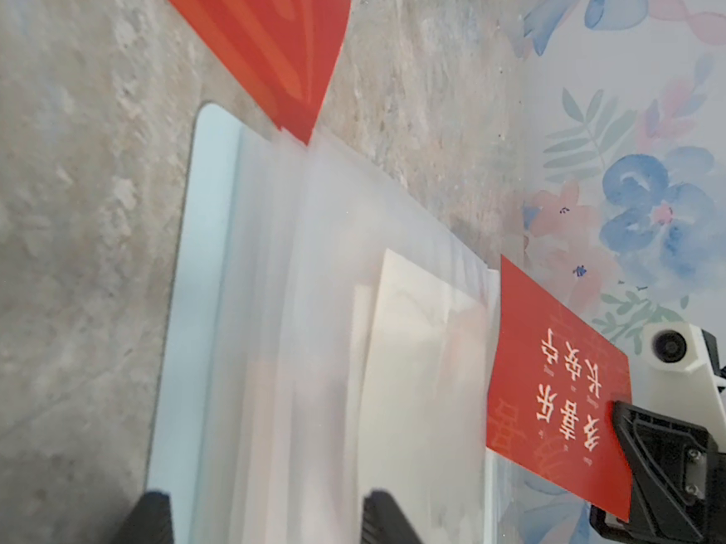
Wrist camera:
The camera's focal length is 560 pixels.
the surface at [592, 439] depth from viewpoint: 35.5 centimeters
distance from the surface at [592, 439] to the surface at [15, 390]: 33.9 centimeters
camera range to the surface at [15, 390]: 7.1 centimeters
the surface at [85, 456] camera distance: 8.4 centimeters
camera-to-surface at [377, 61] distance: 20.0 centimeters
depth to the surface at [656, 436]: 39.8 centimeters
